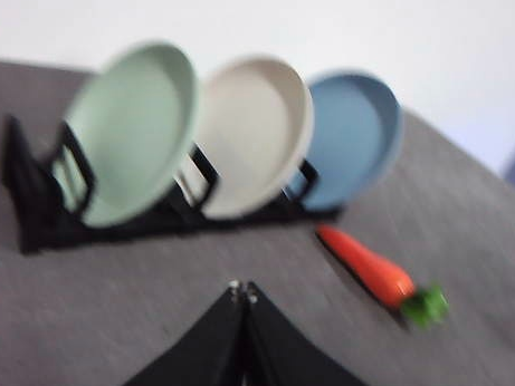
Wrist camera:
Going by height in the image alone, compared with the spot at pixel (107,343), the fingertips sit higher.
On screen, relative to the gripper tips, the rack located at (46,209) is higher.
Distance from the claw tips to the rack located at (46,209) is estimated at 404 mm.
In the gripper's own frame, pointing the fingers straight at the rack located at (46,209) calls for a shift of 189 mm to the left and 111 mm down.
